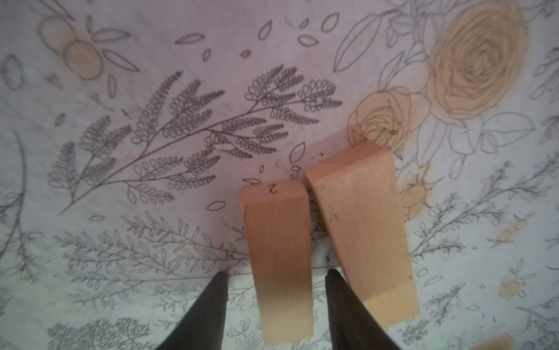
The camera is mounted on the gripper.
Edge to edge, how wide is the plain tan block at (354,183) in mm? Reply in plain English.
The real-world width of the plain tan block at (354,183) is close to 29 millimetres.
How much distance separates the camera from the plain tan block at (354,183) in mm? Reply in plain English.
In camera coordinates, the plain tan block at (354,183) has a depth of 70 millimetres.
